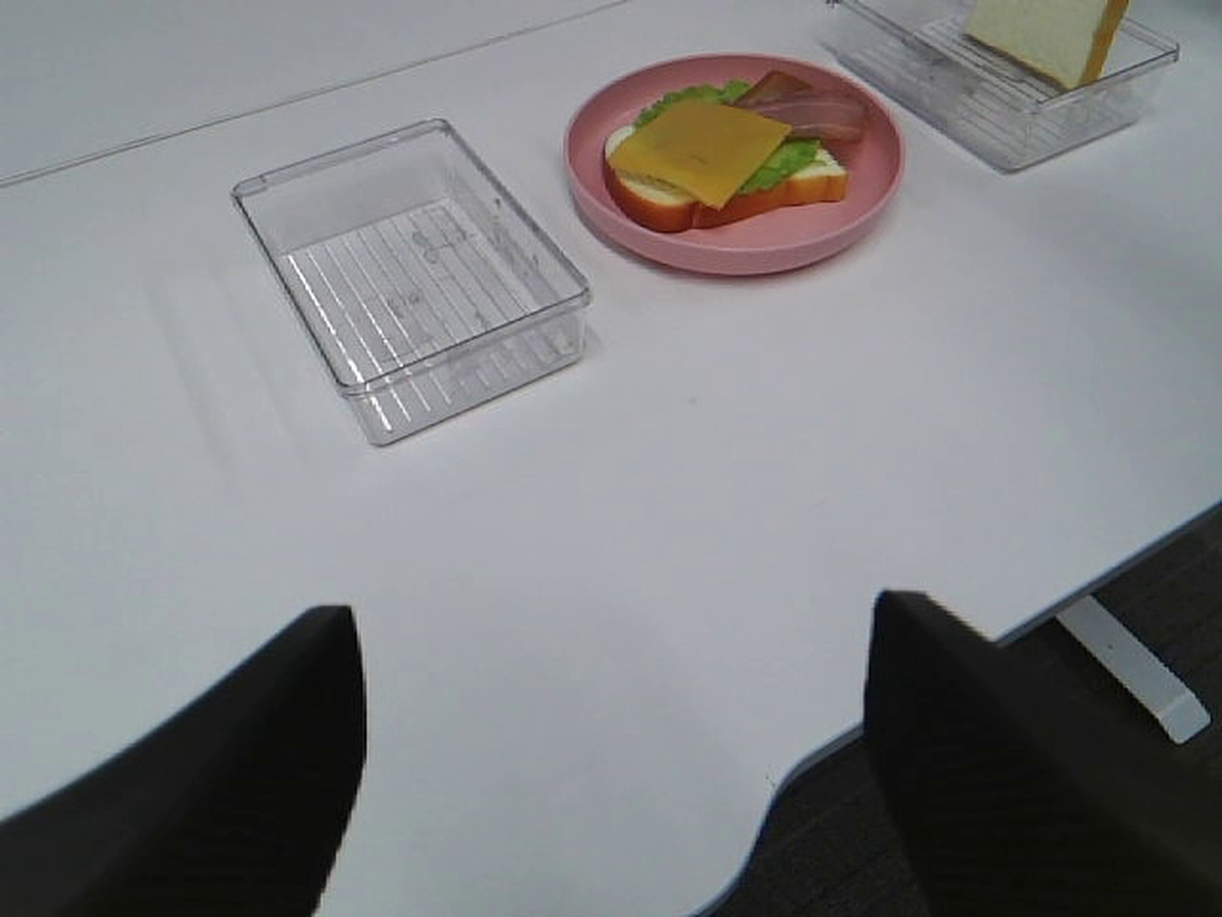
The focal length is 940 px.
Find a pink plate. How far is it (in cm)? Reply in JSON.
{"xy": [791, 237], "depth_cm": 56.3}
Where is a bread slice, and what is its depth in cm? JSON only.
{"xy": [1058, 39], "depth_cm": 64.7}
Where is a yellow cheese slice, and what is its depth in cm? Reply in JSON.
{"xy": [701, 148], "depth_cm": 57.7}
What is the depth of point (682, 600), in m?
0.408
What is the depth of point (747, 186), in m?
0.564
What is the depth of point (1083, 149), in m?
0.620
